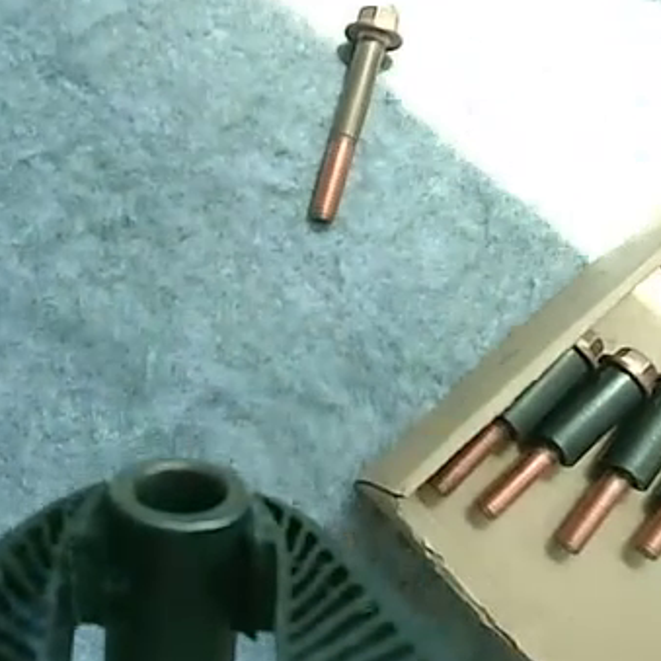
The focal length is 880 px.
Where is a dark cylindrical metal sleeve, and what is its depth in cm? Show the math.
Position in the image: (174, 539)
Edges: (110, 601), (231, 603)
Size in the image = √((231 − 110)² + (603 − 601)²) = 121 px
Physical size ≈ 1.6 cm
Depth = focal length × physical size ÷ size in the image = 880 × 1.6 ÷ 121 = 11.6 cm
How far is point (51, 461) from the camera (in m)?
0.29
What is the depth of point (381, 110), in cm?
31.1
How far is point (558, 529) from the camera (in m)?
0.30
